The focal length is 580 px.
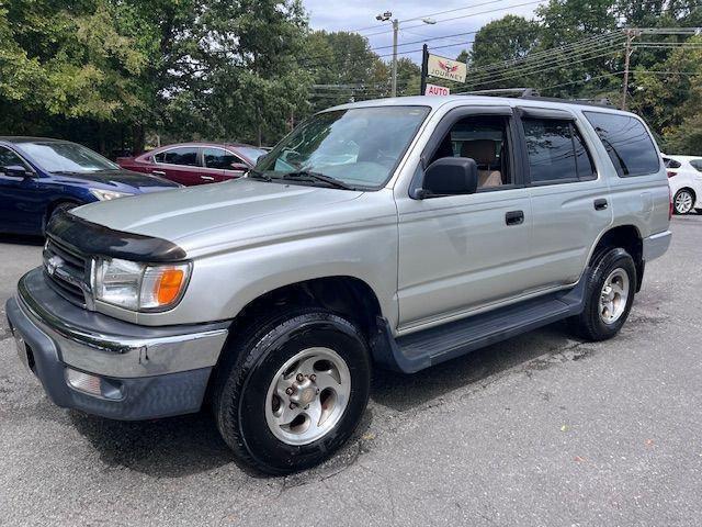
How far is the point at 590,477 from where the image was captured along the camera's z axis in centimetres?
287

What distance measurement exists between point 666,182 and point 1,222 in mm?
8240

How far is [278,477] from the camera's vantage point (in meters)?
2.82

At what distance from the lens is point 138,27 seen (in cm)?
1586

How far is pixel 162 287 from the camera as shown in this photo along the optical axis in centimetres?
243

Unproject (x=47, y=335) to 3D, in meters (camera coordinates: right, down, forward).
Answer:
(-1.38, 0.33, 2.62)

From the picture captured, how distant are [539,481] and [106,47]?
1414cm

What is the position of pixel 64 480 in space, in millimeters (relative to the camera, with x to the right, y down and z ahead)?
(-1370, 1035, 2750)

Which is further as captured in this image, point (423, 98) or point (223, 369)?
point (423, 98)

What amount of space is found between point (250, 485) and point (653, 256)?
415cm

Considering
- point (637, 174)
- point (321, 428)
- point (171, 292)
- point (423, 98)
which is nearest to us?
point (171, 292)

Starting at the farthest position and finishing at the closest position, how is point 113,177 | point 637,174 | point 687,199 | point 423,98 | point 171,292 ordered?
1. point 687,199
2. point 113,177
3. point 637,174
4. point 423,98
5. point 171,292

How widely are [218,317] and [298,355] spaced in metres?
0.46

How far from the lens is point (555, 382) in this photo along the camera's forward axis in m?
4.03

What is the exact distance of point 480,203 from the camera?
11.6ft

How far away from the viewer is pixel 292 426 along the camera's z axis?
292 centimetres

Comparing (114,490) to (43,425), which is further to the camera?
(43,425)

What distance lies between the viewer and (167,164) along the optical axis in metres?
11.2

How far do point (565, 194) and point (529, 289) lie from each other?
736mm

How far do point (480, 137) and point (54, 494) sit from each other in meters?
3.22

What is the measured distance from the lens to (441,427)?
3.34m

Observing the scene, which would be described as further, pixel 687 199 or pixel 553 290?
pixel 687 199

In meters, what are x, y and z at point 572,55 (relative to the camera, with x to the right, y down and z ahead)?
(20.00, -18.81, 52.09)
